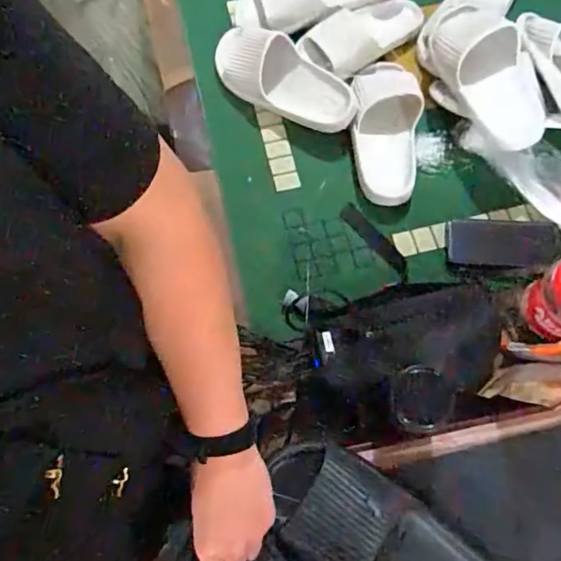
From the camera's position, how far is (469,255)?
0.749m

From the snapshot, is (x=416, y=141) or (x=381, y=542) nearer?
(x=381, y=542)

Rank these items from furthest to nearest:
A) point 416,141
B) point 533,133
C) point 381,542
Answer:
point 416,141
point 533,133
point 381,542

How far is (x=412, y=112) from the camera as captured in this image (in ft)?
2.578

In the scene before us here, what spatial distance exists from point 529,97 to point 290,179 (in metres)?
0.356

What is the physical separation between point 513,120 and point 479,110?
5.0cm

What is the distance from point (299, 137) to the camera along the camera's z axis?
815mm

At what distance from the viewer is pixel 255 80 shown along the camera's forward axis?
31.55 inches

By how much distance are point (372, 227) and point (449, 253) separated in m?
0.117

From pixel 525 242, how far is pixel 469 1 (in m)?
0.397

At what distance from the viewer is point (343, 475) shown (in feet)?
1.775

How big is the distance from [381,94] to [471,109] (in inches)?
5.35

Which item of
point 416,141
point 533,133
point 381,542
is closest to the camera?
point 381,542

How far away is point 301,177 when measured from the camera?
0.806 m

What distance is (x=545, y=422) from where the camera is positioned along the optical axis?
0.586m

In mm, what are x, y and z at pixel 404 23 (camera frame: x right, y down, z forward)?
(207, -431, 869)

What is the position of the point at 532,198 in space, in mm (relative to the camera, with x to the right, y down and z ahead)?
(379, -123, 779)

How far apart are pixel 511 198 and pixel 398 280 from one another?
22.3cm

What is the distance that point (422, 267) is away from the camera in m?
0.751

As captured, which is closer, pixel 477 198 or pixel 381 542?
pixel 381 542

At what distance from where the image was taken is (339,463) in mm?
546

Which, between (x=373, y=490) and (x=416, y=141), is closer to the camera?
(x=373, y=490)

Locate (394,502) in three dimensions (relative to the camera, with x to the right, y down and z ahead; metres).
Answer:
(0.116, 0.225, 0.525)
